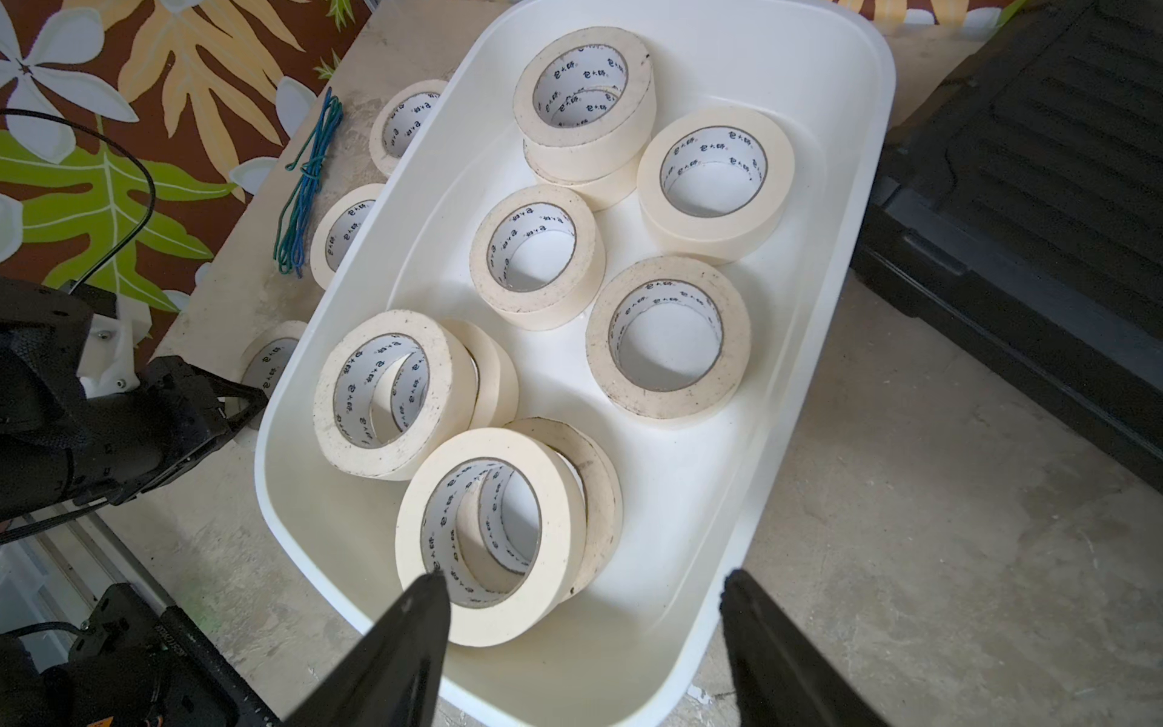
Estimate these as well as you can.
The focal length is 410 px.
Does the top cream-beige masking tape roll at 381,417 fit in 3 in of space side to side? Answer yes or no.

no

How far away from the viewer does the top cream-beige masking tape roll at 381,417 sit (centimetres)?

33.4

